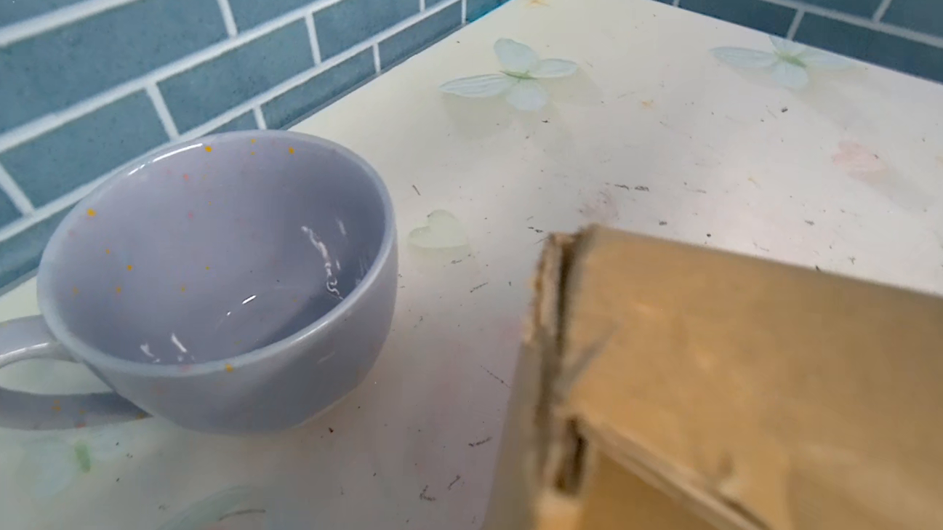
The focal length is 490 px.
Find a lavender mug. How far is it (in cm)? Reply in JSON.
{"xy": [217, 284], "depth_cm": 23.1}
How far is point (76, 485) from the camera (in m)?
0.193
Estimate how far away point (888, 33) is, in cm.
46.5
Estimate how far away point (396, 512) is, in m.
0.189
